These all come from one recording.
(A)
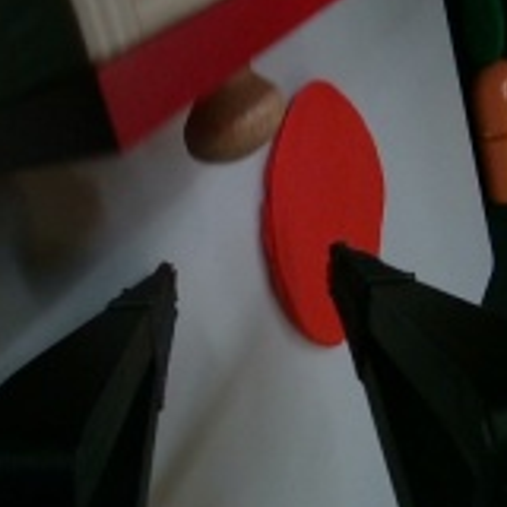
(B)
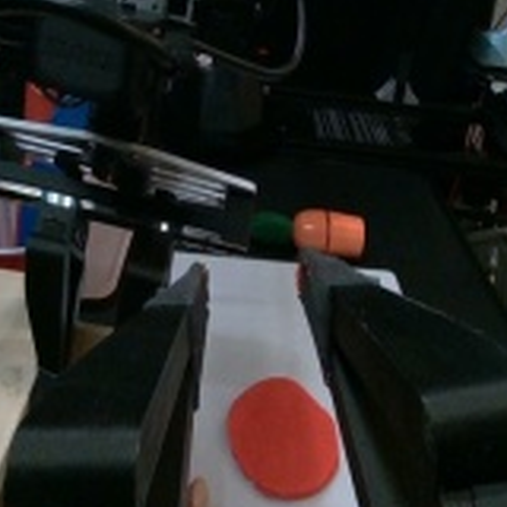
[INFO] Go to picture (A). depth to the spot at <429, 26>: 30 cm
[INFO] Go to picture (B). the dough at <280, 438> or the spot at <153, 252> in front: the spot at <153, 252>
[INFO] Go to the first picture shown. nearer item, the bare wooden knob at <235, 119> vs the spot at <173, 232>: the bare wooden knob at <235, 119>
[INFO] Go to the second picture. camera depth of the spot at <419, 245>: 59 cm
